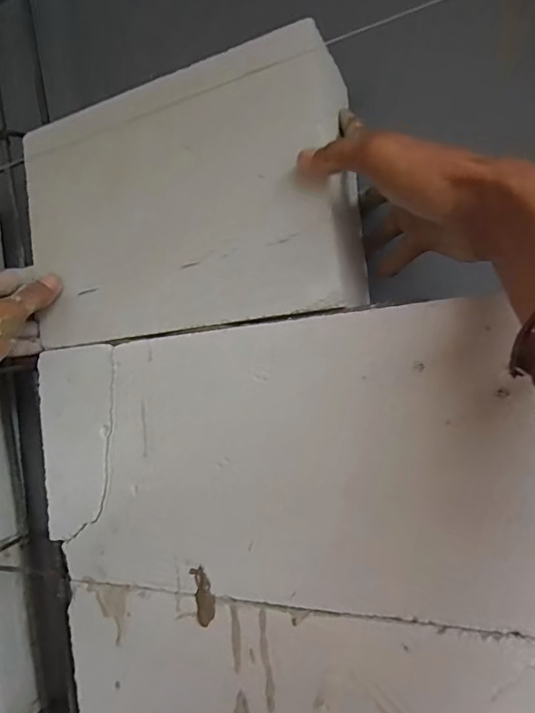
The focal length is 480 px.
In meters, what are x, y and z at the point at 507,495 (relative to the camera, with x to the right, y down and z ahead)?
(0.141, 0.082, 0.279)

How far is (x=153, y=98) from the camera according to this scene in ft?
1.217

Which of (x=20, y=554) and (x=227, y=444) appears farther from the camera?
(x=20, y=554)

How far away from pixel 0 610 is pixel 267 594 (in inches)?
15.82

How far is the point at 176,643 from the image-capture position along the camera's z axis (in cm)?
37.5

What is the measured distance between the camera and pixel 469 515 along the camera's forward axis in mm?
289

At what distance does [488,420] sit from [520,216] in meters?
0.121

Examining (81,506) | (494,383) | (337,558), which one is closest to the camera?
(494,383)

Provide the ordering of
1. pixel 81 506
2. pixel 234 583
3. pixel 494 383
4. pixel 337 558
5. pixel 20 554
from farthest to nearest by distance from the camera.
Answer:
pixel 20 554 > pixel 81 506 > pixel 234 583 > pixel 337 558 > pixel 494 383

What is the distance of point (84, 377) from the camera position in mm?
410

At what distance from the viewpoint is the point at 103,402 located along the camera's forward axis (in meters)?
0.402

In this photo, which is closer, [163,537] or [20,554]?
[163,537]

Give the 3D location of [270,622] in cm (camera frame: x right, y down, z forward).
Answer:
(0.2, 19.2, 34.2)

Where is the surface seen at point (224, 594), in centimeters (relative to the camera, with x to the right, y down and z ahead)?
(-3.3, 18.1, 36.1)

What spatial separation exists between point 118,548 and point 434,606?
25.4 centimetres

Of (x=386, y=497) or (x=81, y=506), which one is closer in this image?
(x=386, y=497)

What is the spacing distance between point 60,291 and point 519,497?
38.2 centimetres

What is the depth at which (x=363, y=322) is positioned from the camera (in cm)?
31.1

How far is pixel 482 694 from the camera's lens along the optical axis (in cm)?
28.7

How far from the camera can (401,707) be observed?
1.011 feet

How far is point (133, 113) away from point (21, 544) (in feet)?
1.580

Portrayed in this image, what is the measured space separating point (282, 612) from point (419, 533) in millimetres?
118

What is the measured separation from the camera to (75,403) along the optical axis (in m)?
0.418
